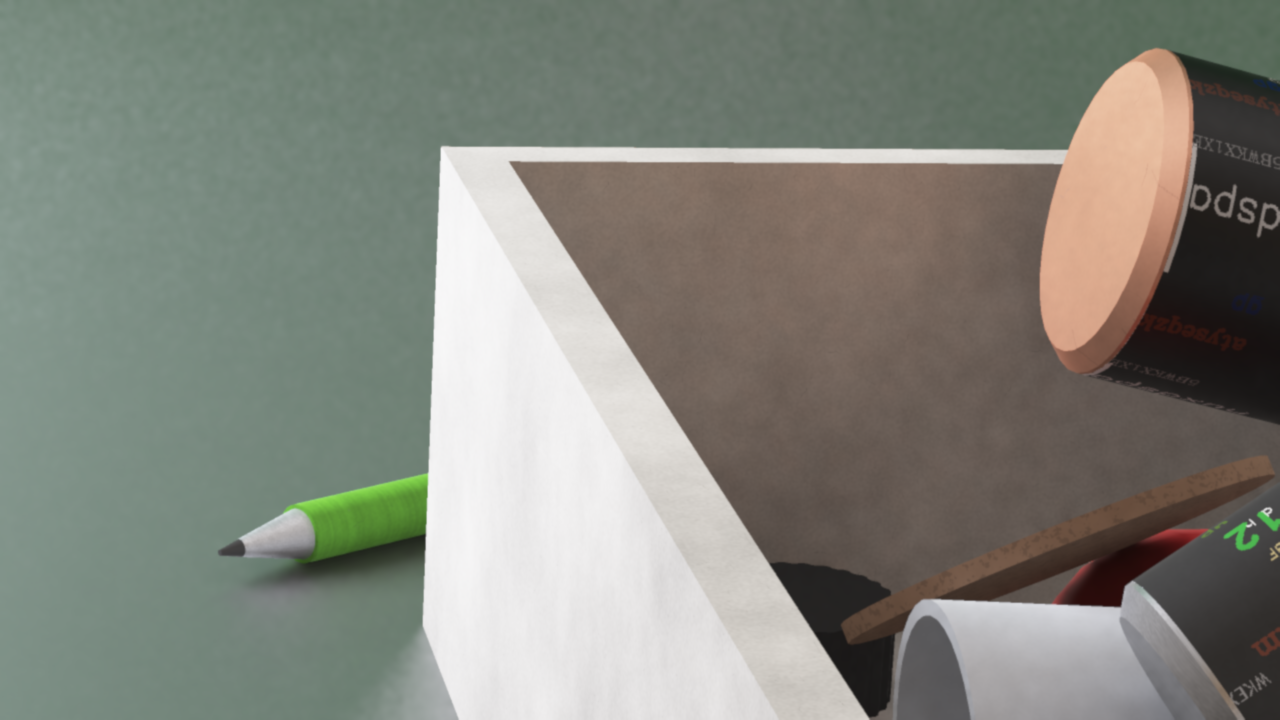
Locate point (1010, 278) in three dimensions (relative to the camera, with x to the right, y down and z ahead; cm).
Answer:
(8.9, -2.0, 94.2)

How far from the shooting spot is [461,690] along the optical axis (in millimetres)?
893

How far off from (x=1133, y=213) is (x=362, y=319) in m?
0.411

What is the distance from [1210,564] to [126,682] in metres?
0.327

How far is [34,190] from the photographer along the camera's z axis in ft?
4.381

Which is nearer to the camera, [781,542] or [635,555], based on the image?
[635,555]

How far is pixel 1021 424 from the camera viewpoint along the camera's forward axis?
37.53 inches

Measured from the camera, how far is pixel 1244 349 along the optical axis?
2.768 ft

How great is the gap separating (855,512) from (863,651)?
64 mm

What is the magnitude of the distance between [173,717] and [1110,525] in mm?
254

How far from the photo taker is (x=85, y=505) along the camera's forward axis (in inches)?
40.38

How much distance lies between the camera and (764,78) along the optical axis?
156.5cm

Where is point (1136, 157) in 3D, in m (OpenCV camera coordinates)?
(0.108, -0.044, 0.849)

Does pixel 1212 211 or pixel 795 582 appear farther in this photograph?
pixel 795 582

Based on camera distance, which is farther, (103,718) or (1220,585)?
(103,718)

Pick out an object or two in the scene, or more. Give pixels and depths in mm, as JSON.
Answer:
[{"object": "marker", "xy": [340, 523], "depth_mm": 990}]

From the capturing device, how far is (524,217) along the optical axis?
86.0cm

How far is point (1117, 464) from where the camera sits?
96.1 cm
